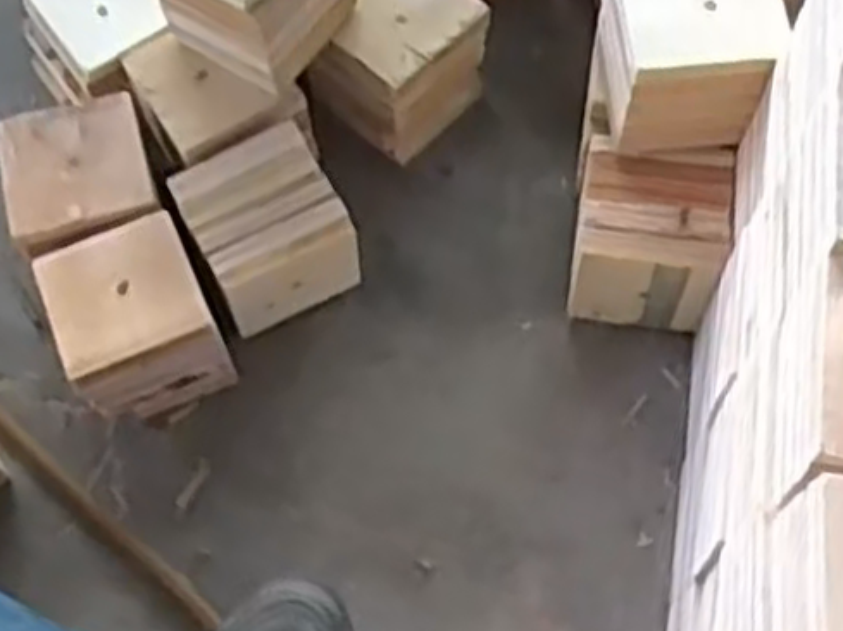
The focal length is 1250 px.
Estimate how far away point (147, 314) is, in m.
0.767
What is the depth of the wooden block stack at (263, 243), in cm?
83.1
